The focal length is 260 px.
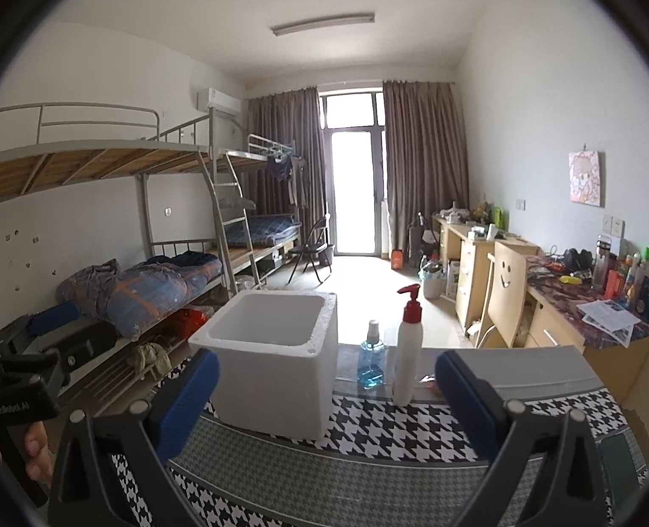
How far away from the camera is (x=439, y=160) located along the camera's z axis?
3.230 metres

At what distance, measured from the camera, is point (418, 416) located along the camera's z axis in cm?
33.2

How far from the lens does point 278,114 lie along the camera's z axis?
357.5 cm

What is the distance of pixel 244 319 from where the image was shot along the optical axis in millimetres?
413

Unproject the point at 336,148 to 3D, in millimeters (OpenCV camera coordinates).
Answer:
(174, -1759, 3705)

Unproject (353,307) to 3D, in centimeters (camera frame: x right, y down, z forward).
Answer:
(26.7, 41.0, 239.5)

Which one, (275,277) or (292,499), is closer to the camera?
(292,499)

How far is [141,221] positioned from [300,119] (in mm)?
2679

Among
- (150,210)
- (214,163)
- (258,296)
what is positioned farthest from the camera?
(150,210)

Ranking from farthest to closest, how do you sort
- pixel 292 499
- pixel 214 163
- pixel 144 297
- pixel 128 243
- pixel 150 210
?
1. pixel 150 210
2. pixel 128 243
3. pixel 214 163
4. pixel 144 297
5. pixel 292 499

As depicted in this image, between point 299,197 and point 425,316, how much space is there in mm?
2442

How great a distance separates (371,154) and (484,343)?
10.361ft

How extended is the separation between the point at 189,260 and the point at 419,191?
303.0 cm

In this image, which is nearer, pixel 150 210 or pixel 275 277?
pixel 150 210

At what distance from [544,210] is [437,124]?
2.385m

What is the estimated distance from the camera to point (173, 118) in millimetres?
2334

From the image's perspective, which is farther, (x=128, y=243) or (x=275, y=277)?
(x=275, y=277)

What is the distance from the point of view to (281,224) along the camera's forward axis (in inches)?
141.18

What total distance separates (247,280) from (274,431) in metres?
2.203

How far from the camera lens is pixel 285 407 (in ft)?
0.946

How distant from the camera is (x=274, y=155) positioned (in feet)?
9.291

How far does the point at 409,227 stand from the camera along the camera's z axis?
3203 mm

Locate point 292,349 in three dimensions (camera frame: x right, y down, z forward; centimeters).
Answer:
(-3.5, 9.4, 27.2)
